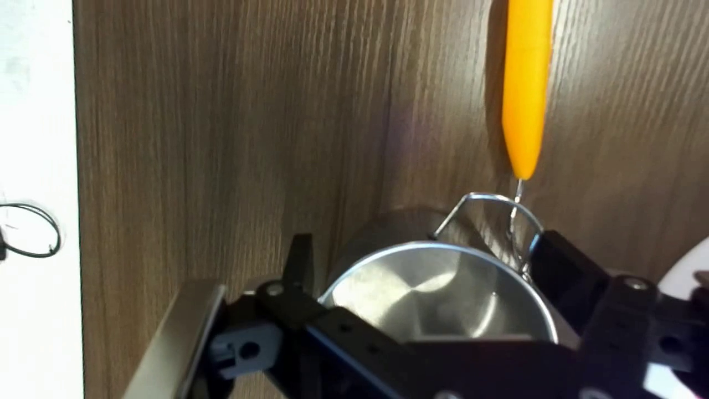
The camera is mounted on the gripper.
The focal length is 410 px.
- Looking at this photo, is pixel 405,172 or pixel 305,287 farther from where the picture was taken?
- pixel 405,172
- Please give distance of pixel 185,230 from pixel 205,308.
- 0.134 m
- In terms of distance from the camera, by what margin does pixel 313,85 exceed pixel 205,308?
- 0.097 m
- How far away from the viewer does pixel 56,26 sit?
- 0.209 m
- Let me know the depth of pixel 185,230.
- 0.224 m
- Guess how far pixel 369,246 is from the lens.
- 0.215 m
